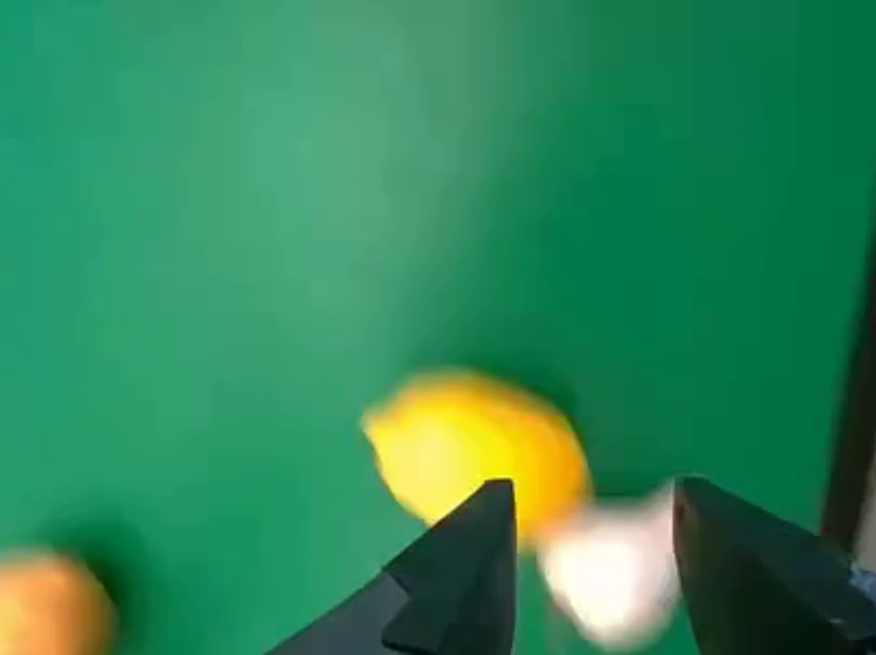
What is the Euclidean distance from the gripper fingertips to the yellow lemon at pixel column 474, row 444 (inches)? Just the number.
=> 4.3
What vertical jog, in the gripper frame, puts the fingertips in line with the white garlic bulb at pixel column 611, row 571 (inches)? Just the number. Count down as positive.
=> 3.2
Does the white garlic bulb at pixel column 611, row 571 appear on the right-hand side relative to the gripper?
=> Yes.
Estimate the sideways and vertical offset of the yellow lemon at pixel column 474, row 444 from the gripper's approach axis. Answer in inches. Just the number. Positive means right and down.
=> (-1.0, 1.3)
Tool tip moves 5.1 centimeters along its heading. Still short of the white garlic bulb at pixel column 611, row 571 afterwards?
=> Yes.
